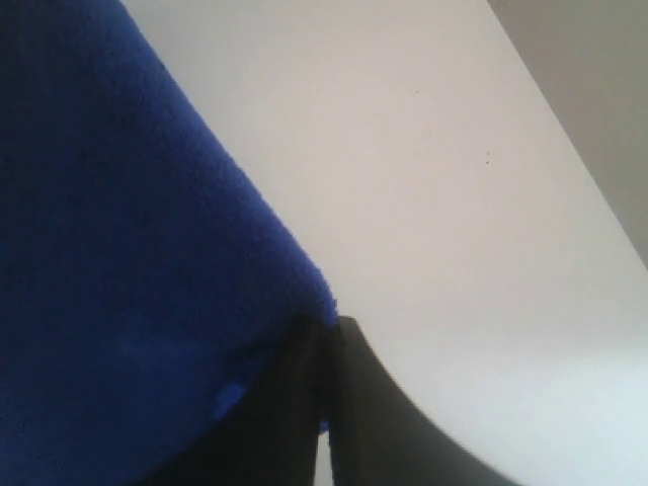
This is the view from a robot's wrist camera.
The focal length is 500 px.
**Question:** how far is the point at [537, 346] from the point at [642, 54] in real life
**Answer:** about 20.0 centimeters

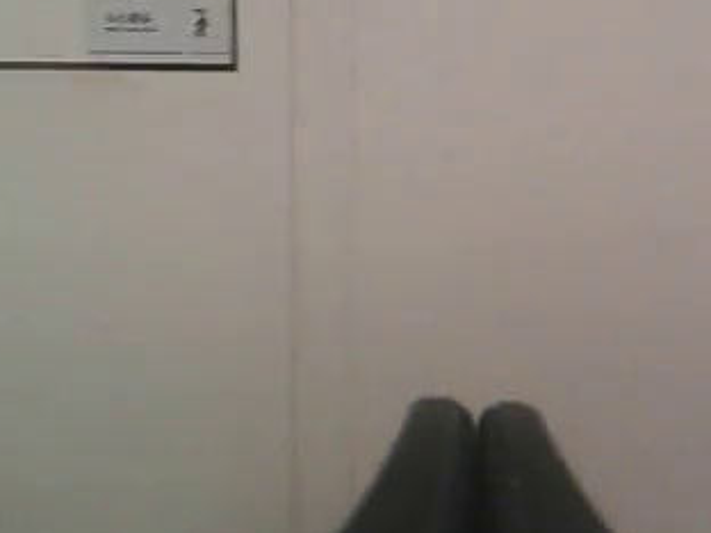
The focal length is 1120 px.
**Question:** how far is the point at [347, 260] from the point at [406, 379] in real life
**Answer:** about 10.2 centimeters

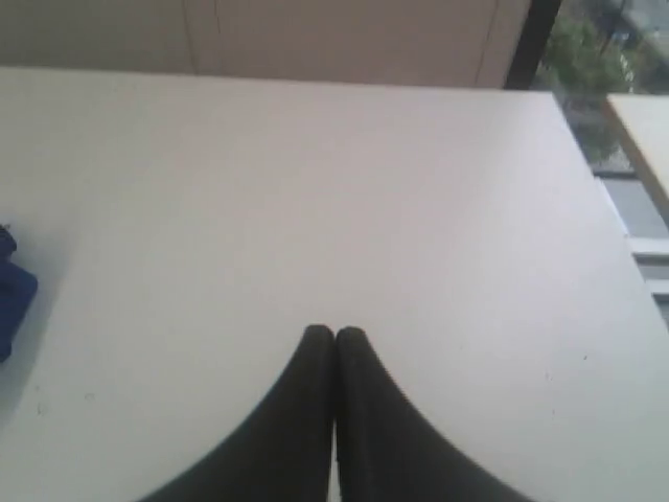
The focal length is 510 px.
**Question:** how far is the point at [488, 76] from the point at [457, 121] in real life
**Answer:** about 22.5 centimeters

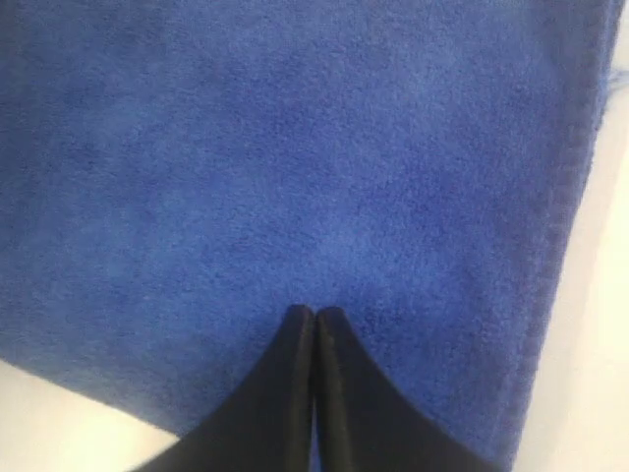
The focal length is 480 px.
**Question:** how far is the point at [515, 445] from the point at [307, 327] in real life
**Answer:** about 7.2 centimeters

